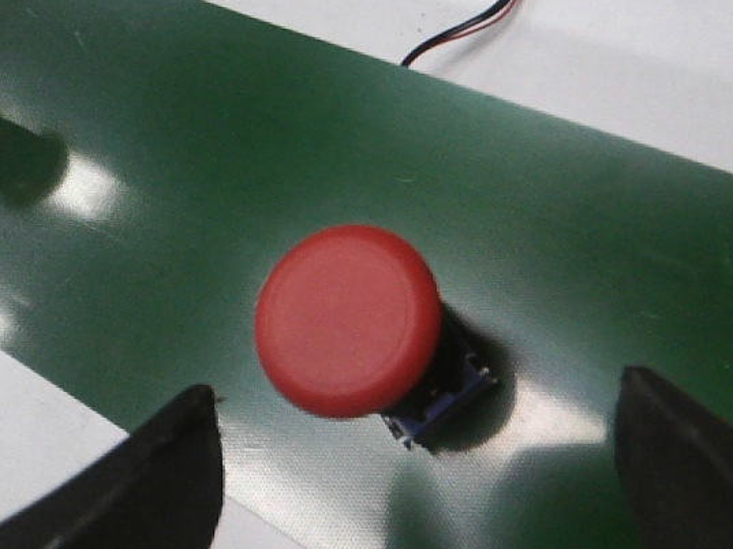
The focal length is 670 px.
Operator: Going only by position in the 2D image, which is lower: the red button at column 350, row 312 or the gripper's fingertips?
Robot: the gripper's fingertips
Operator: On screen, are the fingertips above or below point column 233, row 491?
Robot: above
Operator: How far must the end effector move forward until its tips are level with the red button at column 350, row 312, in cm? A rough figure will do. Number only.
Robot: 1
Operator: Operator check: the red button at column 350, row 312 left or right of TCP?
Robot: left
